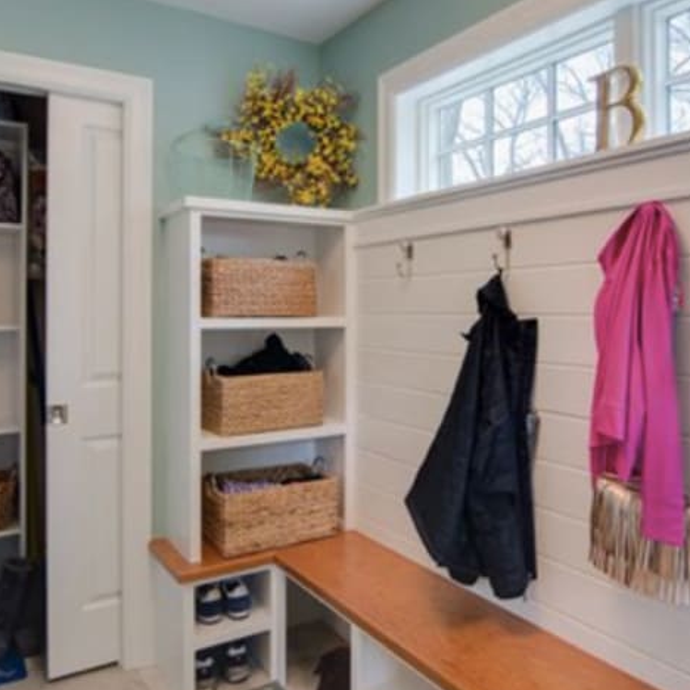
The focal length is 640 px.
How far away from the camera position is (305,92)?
262cm

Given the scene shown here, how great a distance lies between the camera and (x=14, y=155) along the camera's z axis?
294cm

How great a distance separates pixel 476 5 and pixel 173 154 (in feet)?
4.25

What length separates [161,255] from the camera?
100 inches

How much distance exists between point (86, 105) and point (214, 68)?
535mm

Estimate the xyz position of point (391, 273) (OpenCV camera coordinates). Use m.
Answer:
(0.17, -0.26, 2.30)

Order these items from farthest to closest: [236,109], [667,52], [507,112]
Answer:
[236,109]
[507,112]
[667,52]

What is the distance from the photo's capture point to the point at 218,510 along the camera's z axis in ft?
7.63

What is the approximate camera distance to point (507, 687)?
1446mm

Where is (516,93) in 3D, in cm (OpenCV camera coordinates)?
(57, -84, 204)

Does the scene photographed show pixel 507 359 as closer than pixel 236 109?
Yes

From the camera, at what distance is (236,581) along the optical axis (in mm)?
2411

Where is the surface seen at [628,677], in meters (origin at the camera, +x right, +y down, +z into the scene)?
(0.65, 0.76, 1.46)

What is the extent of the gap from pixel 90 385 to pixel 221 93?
4.22ft

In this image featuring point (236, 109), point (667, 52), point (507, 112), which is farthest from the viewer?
point (236, 109)

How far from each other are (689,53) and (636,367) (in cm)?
84

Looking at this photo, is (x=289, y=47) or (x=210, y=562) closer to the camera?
(x=210, y=562)

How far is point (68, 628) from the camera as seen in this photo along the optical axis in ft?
8.21

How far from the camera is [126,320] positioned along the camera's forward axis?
2509 mm

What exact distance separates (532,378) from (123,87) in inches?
74.2

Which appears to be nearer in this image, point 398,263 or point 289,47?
point 398,263

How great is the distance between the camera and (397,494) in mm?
2292

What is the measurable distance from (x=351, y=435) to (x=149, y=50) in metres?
1.71
